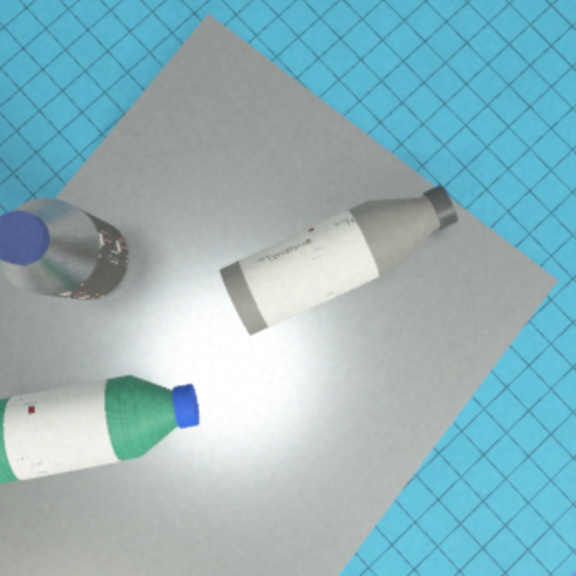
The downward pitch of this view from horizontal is 87 deg.
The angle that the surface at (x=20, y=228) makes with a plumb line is 90 deg.
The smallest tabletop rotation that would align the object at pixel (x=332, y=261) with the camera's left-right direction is 25 deg.
